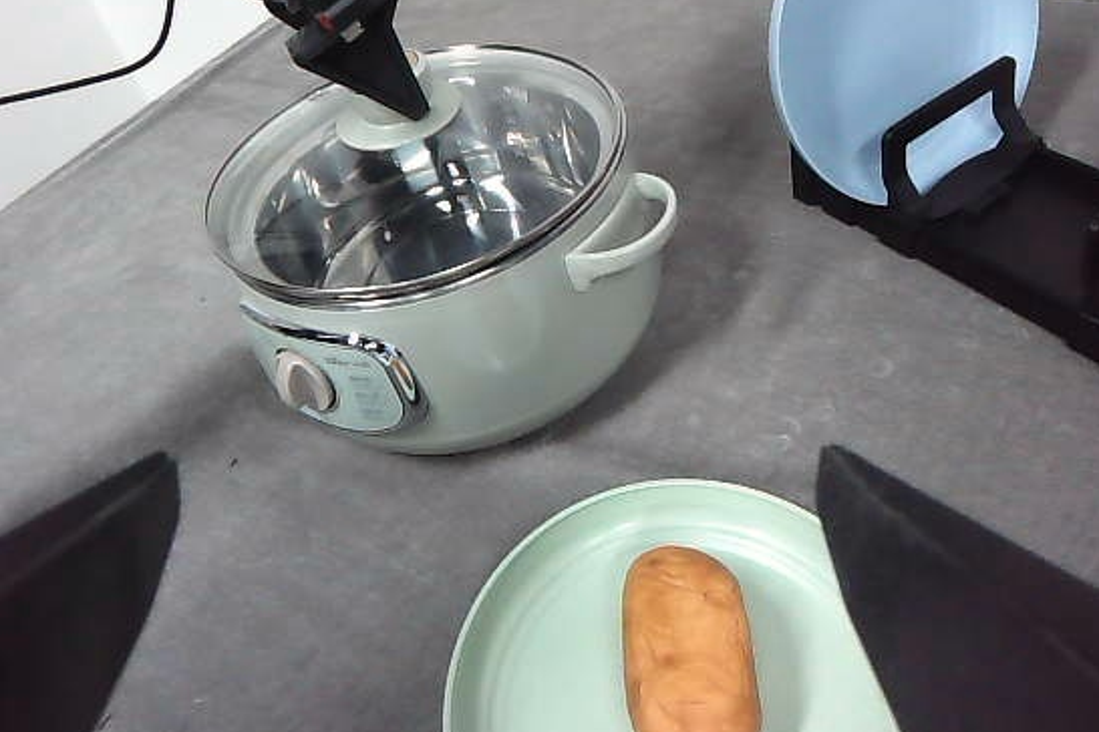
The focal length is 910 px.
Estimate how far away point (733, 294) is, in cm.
56.5
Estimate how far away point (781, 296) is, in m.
0.553
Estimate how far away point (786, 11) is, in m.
0.512
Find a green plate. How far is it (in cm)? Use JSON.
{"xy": [536, 666], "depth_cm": 41.2}
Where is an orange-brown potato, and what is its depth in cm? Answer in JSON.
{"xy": [689, 654], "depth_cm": 35.4}
